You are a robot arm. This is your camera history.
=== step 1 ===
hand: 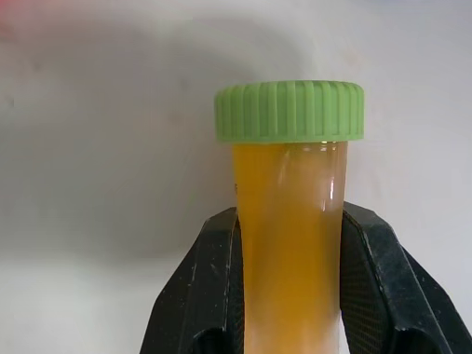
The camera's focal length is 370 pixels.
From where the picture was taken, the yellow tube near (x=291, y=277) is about 3.2 inches away.
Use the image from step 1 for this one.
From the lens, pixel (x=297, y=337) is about 3.3 inches away.
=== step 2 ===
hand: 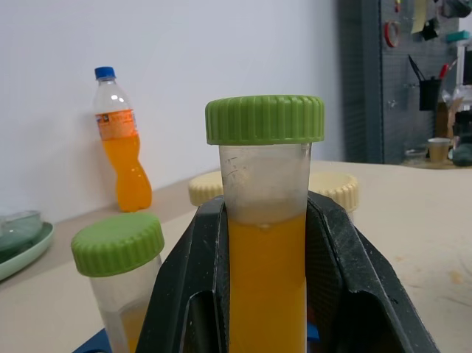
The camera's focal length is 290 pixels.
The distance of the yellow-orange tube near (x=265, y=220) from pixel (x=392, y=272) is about 1.3 inches.
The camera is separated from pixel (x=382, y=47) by 39.8 inches.
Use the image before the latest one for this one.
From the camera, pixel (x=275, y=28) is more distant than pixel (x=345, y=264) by 1.2 inches.
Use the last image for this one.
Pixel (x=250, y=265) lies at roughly 3.3 inches from the camera.
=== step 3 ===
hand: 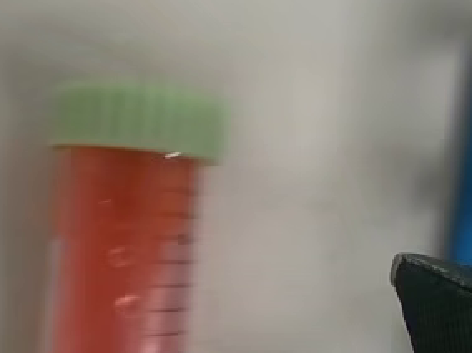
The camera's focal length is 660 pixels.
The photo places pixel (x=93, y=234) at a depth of 5.1 inches.
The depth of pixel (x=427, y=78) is 6.8 inches.
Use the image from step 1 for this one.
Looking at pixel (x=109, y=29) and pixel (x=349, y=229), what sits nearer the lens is pixel (x=349, y=229).
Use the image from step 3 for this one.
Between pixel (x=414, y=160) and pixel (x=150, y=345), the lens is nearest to pixel (x=150, y=345).
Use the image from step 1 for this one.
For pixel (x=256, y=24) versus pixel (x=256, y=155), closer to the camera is pixel (x=256, y=155).
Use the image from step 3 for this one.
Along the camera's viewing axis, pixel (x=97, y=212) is 5.1 inches out.
